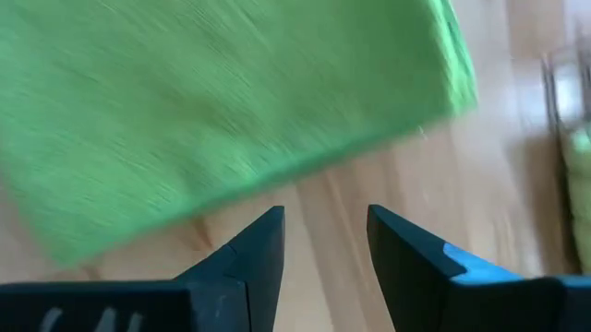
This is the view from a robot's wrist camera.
Q: How far does the camera sit from the green towel at pixel (179, 100)? (Unit: cm) Format: JSON
A: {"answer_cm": 12.9}
Q: What's the planar correction from the current tool axis to the green towel at pixel (179, 100)? (Unit: cm) Format: JSON Use signs: + is right and down.
A: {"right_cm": -6.2, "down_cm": -3.7}
